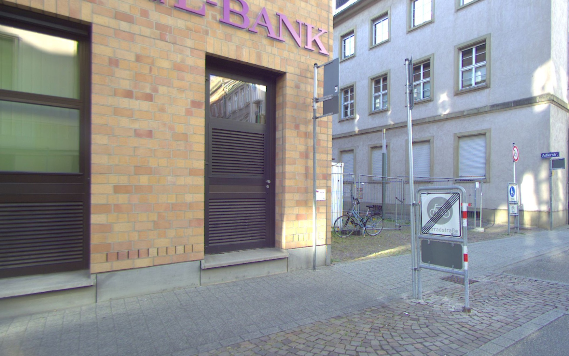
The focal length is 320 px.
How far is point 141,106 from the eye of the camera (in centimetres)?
459

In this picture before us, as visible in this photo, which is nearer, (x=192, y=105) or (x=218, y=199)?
(x=192, y=105)

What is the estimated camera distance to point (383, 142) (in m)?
16.7

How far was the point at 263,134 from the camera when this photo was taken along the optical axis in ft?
20.1

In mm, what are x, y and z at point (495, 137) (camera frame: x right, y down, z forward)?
(9550, -1782, 14190)

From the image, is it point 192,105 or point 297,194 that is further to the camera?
point 297,194

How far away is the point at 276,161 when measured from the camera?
6096mm

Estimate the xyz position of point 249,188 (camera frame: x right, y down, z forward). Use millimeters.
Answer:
(-639, 188, 5942)

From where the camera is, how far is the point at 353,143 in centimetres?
2149

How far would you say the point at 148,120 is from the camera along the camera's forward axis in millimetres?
4655

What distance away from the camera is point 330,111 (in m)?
5.95

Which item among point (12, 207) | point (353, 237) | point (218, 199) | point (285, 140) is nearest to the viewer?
point (12, 207)

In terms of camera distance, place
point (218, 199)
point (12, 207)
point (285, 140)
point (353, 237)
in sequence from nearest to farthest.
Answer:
point (12, 207), point (218, 199), point (285, 140), point (353, 237)

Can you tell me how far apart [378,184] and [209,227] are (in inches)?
623

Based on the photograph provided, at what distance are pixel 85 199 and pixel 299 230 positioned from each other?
349cm

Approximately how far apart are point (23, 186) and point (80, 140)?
33.4 inches

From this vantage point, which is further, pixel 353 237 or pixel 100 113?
pixel 353 237

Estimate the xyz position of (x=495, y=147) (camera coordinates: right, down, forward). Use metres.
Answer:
(9.56, -1.32, 14.20)

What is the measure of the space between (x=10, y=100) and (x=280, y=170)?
3945mm

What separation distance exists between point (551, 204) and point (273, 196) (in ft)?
44.2

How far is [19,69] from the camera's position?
4.39 metres

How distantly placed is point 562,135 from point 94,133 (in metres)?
18.0

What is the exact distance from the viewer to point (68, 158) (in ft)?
14.8
